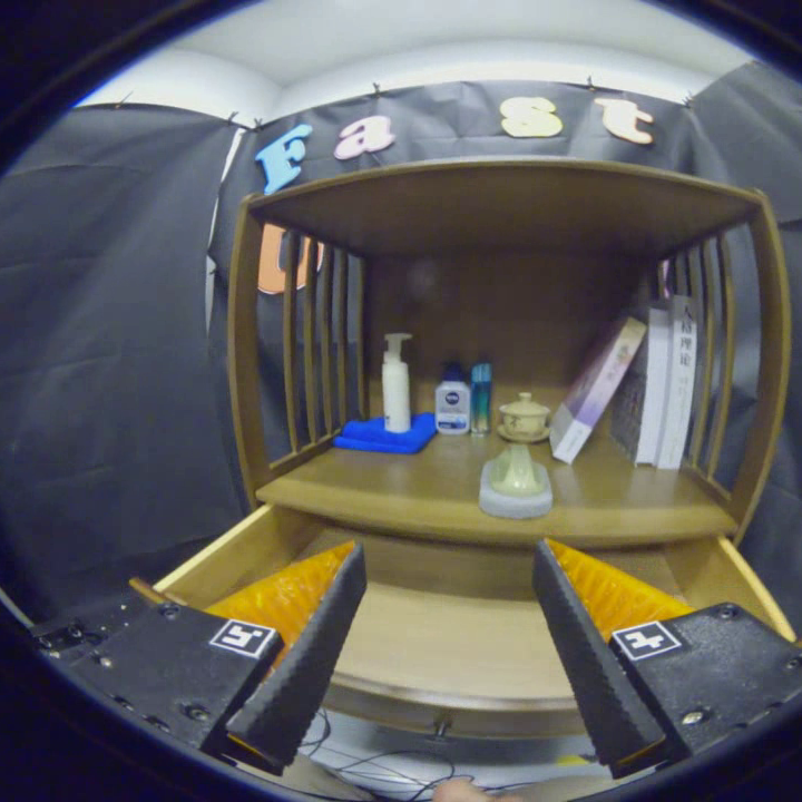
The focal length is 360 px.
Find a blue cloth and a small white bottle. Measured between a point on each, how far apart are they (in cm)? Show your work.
Blue cloth: at (365, 436), depth ≈ 54.1 cm
Small white bottle: at (394, 369), depth ≈ 57.4 cm
Offset across the image ≈ 12.8 cm
Depth offset = 57.4 - 54.1 = 3.3 cm
Distance = sqrt(offset across the image^2 + depth offset^2) = sqrt(12.8^2 + 3.3^2) = 13.2 cm
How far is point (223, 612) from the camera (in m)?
0.075
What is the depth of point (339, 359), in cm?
56.3
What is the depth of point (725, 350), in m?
0.318
